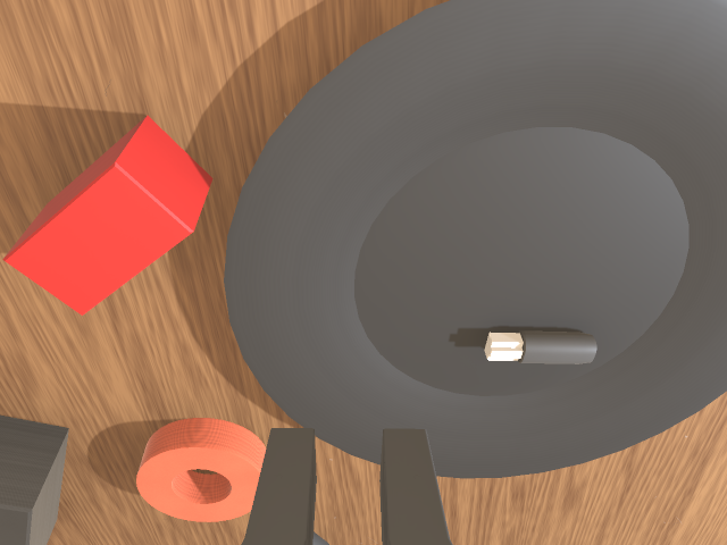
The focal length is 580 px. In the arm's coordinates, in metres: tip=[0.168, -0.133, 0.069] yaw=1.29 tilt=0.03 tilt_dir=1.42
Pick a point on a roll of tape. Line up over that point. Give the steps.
Roll of tape: at (206, 452)
Going straight down, the gripper lands at: (342, 208)
Error right in the picture ≈ -0.070 m
Error up in the picture ≈ -0.137 m
Picture right, in the arm's axes = (cos(yaw), sin(yaw)) = (cos(1.29), sin(1.29)) = (0.277, 0.961)
Picture up, in the arm's axes = (-sin(yaw), cos(yaw)) = (-0.961, 0.277)
Move = error right × picture right + error up × picture up = -0.070 × (0.277, 0.961) + (-0.137) × (-0.961, 0.277) = (0.112, -0.105) m
New position = tip + move = (0.168, -0.133) + (0.112, -0.105) = (0.280, -0.238) m
Length of the move = √(0.112² + (-0.105)²) = 0.154 m
Lined up before the move (within 0.02 m)? 0.154 ≥ 0.02, so no
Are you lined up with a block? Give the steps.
Block: at (114, 218)
Going straight down, the gripper lands at: (342, 208)
Error right in the picture ≈ -0.075 m
Error up in the picture ≈ 0.015 m
Picture right, in the arm's axes = (cos(yaw), sin(yaw)) = (cos(1.29), sin(1.29)) = (0.277, 0.961)
Picture up, in the arm's axes = (-sin(yaw), cos(yaw)) = (-0.961, 0.277)
Move = error right × picture right + error up × picture up = -0.075 × (0.277, 0.961) + 0.015 × (-0.961, 0.277) = (-0.035, -0.068) m
New position = tip + move = (0.168, -0.133) + (-0.035, -0.068) = (0.133, -0.201) m
Length of the move = √((-0.035)² + (-0.068)²) = 0.076 m
Lined up (within 0.02 m)? 0.076 ≥ 0.02, so no
